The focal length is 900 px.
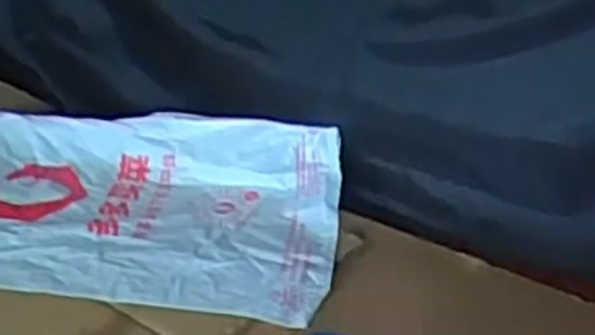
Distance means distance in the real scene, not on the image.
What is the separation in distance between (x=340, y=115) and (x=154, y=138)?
0.167 meters

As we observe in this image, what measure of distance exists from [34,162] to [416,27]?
364 mm

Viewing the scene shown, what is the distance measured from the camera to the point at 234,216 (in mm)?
735

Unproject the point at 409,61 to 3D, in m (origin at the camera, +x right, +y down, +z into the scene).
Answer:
(0.085, -0.080, 0.696)

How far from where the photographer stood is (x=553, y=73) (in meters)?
0.638

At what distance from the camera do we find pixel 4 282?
25.13 inches

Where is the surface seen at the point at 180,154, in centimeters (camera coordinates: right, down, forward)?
(-10.3, -1.1, 78.4)

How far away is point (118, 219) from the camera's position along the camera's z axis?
0.710 m

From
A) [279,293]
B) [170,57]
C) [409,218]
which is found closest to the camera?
[279,293]

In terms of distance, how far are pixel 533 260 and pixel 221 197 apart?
0.850 ft

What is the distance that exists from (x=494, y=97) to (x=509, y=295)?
144 millimetres

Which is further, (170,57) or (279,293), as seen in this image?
(170,57)

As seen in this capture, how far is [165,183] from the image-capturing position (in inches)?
30.60

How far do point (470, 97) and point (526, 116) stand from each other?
4.3 cm

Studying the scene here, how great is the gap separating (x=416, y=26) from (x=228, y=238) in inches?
8.46

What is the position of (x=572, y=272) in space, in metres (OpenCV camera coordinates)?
(0.205, 0.078, 0.672)

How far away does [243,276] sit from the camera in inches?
25.71

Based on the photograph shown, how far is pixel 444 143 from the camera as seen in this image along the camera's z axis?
0.709 metres

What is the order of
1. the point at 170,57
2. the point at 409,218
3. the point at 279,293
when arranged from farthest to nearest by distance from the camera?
1. the point at 170,57
2. the point at 409,218
3. the point at 279,293

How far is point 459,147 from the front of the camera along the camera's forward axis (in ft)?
2.311

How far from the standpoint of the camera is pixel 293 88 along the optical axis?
76.5 cm

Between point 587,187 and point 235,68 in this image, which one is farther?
point 235,68
